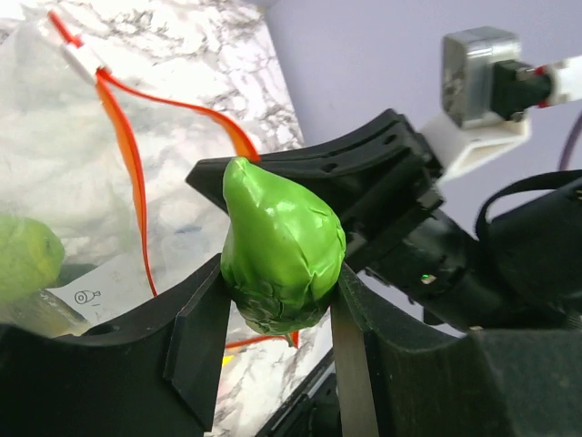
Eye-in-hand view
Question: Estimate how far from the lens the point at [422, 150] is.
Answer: 16.7 cm

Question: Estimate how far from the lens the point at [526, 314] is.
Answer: 21.8 cm

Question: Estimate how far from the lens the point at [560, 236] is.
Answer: 17.4 cm

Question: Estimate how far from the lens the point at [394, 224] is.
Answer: 17.6 cm

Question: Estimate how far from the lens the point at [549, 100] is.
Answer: 15.6 cm

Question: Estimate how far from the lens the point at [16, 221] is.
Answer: 33.4 cm

